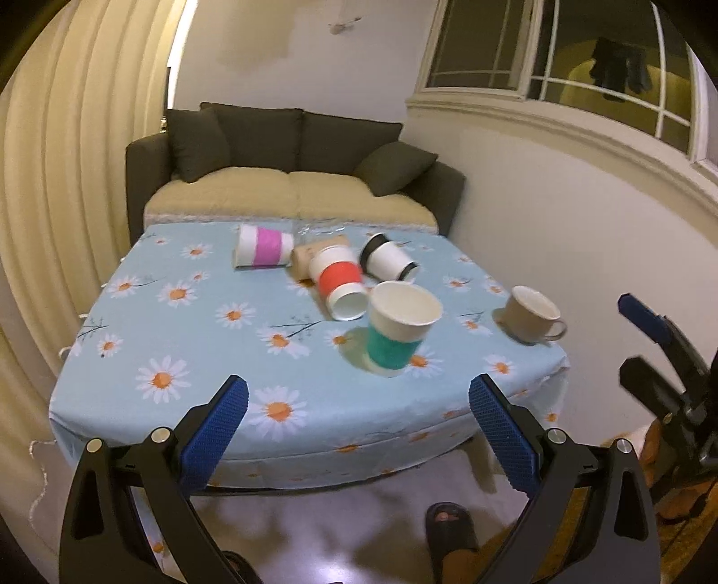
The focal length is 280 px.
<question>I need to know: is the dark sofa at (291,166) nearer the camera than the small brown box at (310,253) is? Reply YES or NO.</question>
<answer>NO</answer>
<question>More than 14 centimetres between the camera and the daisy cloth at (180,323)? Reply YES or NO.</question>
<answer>YES</answer>
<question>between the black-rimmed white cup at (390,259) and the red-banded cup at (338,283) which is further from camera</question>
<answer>the black-rimmed white cup</answer>
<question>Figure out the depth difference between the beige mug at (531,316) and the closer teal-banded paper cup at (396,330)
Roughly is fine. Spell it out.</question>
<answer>twelve centimetres</answer>
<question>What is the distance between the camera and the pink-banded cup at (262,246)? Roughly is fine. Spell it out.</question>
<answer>forty-one centimetres</answer>
